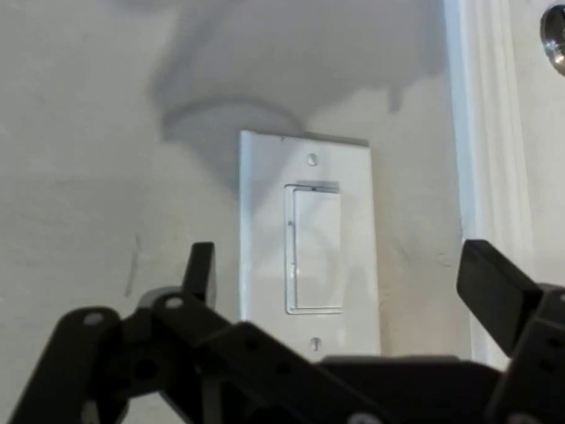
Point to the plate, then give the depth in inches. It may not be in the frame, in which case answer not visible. <265, 252>, 9 inches
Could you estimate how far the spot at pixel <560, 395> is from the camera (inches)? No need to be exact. Approximately 3 inches.
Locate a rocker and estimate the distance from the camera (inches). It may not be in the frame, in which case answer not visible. <319, 249>, 9 inches
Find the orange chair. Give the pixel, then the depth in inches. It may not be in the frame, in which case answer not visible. not visible
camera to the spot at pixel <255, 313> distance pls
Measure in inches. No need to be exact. Approximately 9 inches.
